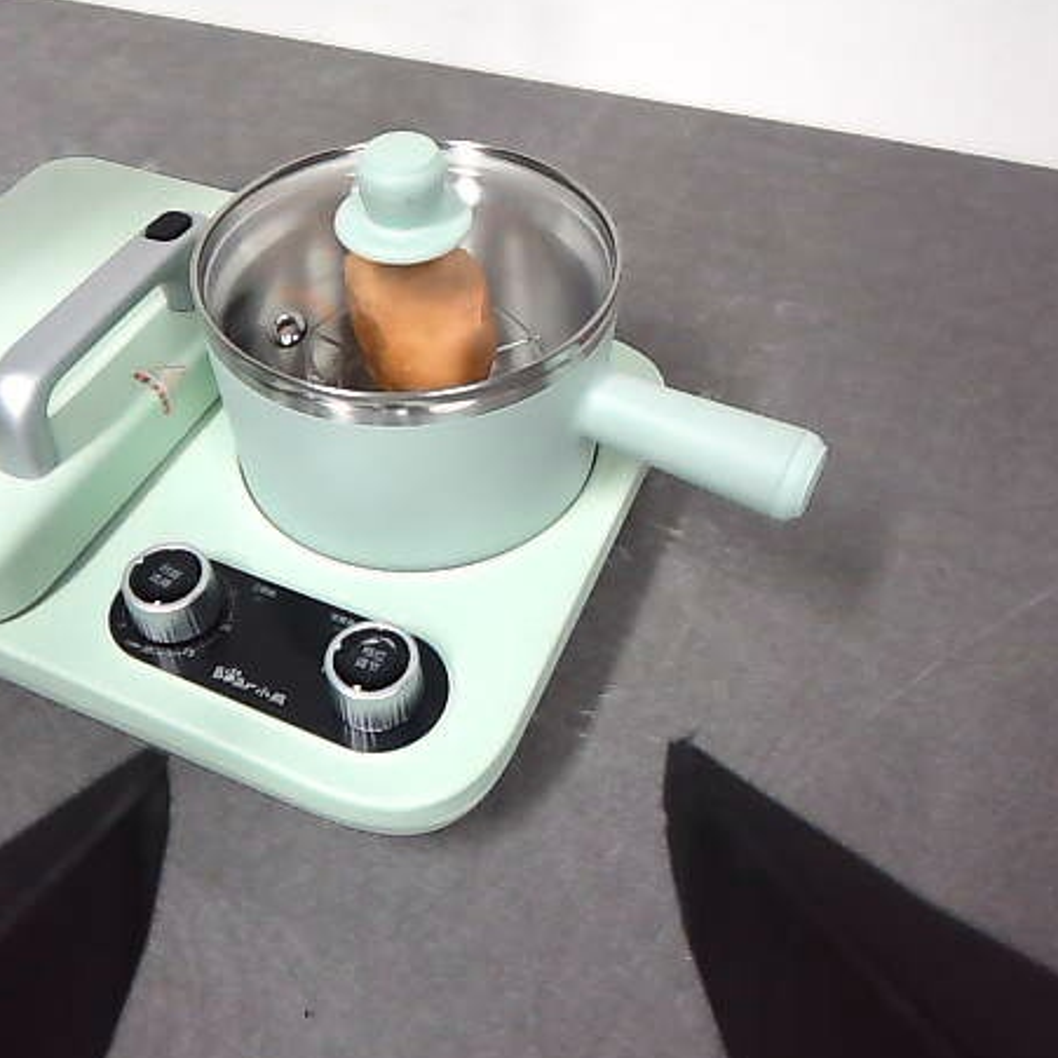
Operator: Looking at the lid seen at (414,252) and the small mint-green knob seen at (404,181), which would measure shorter in length if you took a ruler to it?
Robot: small mint-green knob
Operator: Down or up in the picture: which way must the small mint-green knob seen at (404,181) go to end up at the small steamer seen at (414,472)?
Robot: down
Operator: Along the camera's axes, how far is it from the small mint-green knob seen at (404,181) to the potato seen at (423,320) in each of left/right, up/down and forward/back? Use centimeters. Use signs: + is left and up and forward.
Robot: (-1, -4, +3)
Operator: How should the small mint-green knob seen at (404,181) be displaced, using the camera's left/right, up/down and forward/back directions, so that it sits where the lid seen at (414,252) is? Use centimeters. Positive means left and up and forward.
Robot: (+0, -2, +1)
